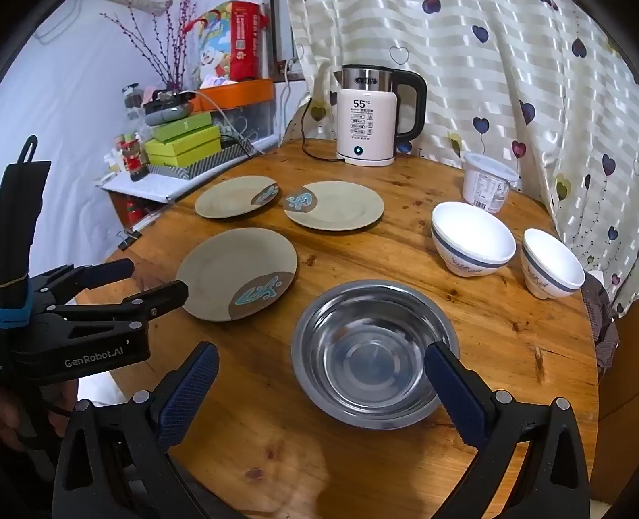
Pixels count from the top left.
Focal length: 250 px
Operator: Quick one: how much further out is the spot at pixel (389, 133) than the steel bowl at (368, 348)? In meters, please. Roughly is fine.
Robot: Behind the steel bowl at (368, 348), at a greater camera distance, sits the spot at pixel (389, 133), by 0.28 m.
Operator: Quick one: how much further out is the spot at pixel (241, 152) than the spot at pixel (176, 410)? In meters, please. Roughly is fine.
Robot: Behind the spot at pixel (176, 410), at a greater camera distance, sits the spot at pixel (241, 152), by 0.58 m.
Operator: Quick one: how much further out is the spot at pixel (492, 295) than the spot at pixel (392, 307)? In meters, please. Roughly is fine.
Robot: Behind the spot at pixel (392, 307), at a greater camera distance, sits the spot at pixel (492, 295), by 0.03 m.
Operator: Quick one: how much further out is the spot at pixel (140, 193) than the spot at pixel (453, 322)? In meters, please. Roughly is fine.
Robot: Behind the spot at pixel (453, 322), at a greater camera distance, sits the spot at pixel (140, 193), by 0.32 m.
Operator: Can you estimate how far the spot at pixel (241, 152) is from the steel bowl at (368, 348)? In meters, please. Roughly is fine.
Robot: A string stretched from the steel bowl at (368, 348) to the spot at pixel (241, 152) would measure 0.65 m.
